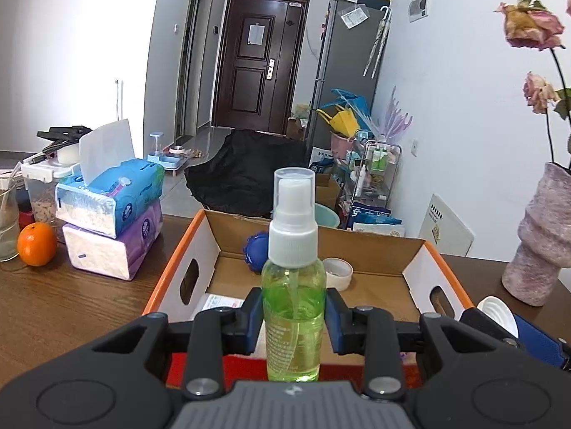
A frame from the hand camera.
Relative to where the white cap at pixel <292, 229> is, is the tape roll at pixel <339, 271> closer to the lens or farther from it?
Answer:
farther
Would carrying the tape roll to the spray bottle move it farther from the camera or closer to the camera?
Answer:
closer
